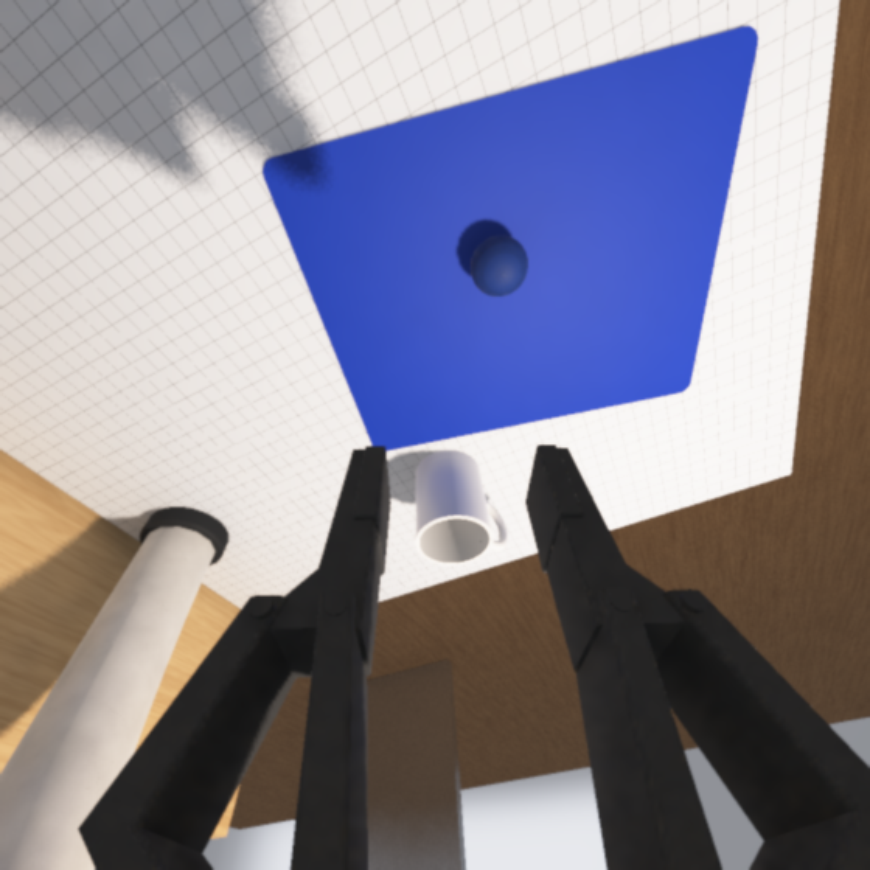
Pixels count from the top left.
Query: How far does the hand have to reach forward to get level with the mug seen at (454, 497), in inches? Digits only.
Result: 6.3
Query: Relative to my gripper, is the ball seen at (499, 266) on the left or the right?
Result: right
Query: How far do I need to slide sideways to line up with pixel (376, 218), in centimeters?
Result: left by 4.6
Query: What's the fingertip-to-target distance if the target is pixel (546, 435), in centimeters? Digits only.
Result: 30.7
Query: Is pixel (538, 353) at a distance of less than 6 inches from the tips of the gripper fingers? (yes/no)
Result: No
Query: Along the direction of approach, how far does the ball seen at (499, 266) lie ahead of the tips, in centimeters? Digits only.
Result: 19.0
